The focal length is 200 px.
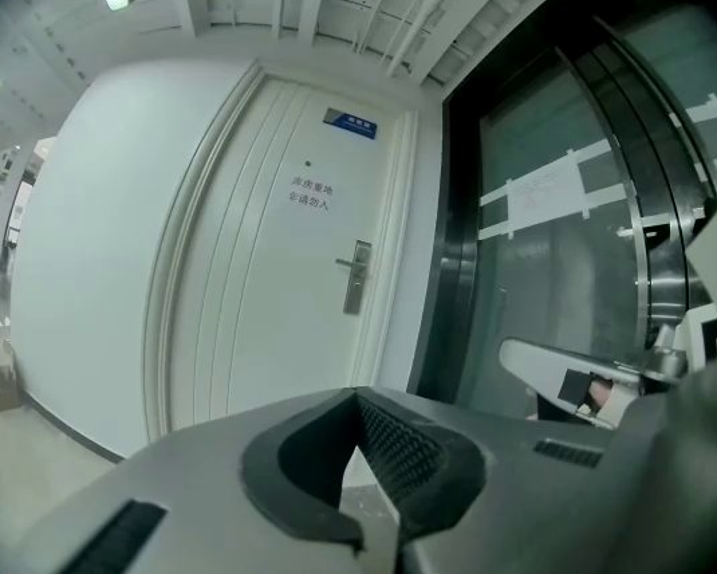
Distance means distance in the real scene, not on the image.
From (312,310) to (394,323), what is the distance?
0.38 m

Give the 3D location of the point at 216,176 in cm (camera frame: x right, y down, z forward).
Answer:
(-64.6, -50.9, 74.5)

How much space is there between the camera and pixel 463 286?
35.44 inches

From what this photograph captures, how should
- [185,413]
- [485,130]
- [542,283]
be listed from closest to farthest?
[542,283] → [185,413] → [485,130]

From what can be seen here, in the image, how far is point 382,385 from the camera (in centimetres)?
90.8

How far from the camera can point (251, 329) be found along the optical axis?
0.80 m

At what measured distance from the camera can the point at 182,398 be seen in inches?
27.40

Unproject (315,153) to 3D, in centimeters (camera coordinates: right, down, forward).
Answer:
(-20.4, -64.4, 86.3)

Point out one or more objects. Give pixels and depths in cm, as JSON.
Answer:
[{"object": "lock plate", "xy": [354, 276], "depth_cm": 90.4}]

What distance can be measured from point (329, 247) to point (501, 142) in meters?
1.01

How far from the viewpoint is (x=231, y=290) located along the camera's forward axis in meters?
0.78

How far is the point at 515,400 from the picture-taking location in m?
0.55

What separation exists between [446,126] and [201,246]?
4.872ft

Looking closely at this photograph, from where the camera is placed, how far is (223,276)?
765 mm

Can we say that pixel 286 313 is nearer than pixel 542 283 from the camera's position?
No

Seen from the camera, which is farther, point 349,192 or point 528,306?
point 349,192

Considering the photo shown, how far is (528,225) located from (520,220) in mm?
47

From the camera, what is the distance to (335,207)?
89.0cm
